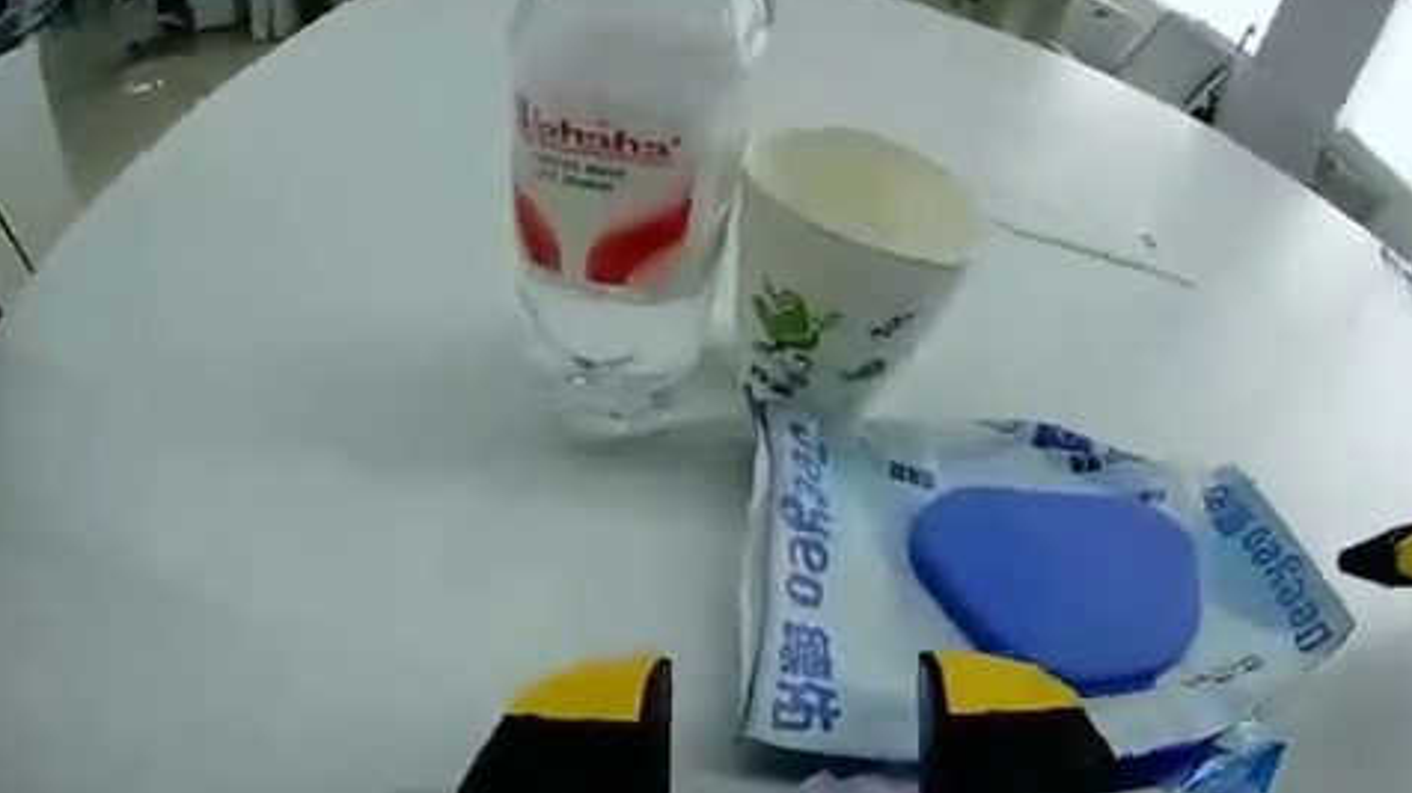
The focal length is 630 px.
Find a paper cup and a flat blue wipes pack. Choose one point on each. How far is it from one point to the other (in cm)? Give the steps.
Paper cup: pixel (845, 289), depth ≈ 16.0 cm
Flat blue wipes pack: pixel (1044, 580), depth ≈ 17.0 cm
Difference across the image ≈ 10.3 cm
Depth difference = 17.0 - 16.0 = 1.0 cm
Straight-line distance = √(difference across the image² + depth difference²) = √(10.3² + 1.0²) = 10.3 cm
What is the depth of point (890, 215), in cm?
17.1
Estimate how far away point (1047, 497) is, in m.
0.198
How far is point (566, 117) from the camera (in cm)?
11.2
